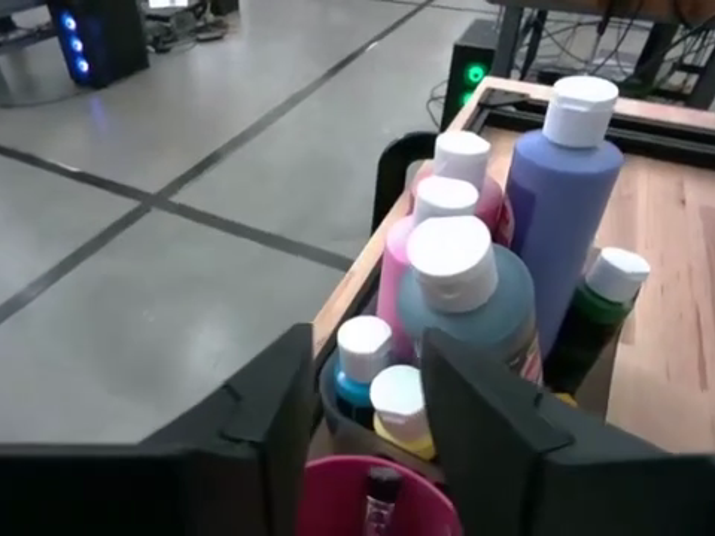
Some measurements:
If you walked around to the far side and faced the camera, would the tall blue bottle at (568, 163) be on your right or left relative to the pink cup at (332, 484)?
[A] right
[B] left
-> B
If the pink cup were pushed toward the left edge of the photo, would it get horizontally farther from the tall blue bottle at (568, 163)?
[A] yes
[B] no
-> A
Which has less clearance from the photo's bottom edge, the tall blue bottle at (568, 163) or the pink cup?
[A] the pink cup
[B] the tall blue bottle
-> A
